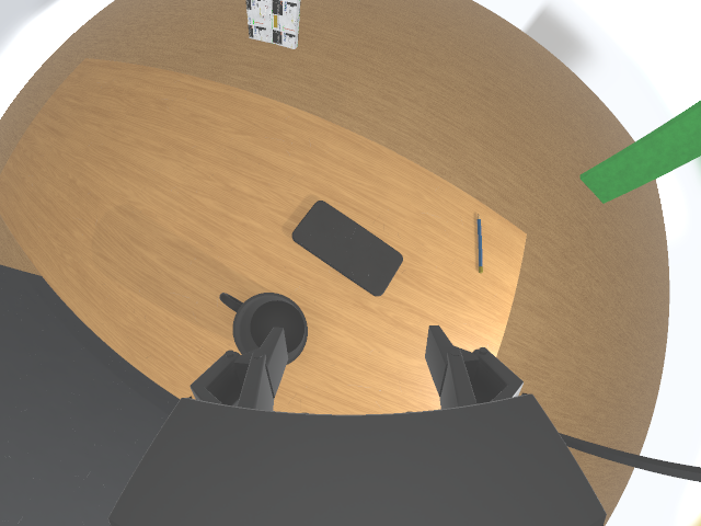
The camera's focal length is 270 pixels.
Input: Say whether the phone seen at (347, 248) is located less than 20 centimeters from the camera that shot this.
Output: No
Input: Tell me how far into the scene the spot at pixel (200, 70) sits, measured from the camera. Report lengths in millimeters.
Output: About 1352 millimeters from the camera.
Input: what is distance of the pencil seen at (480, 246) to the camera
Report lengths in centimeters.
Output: That's 43.2 centimeters.
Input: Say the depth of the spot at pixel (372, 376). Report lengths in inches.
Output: Looks like 14.4 inches.
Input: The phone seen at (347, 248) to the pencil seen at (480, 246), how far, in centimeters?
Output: Looks like 23.0 centimeters.
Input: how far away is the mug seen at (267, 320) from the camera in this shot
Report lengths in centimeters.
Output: Somewhere near 35.4 centimeters.
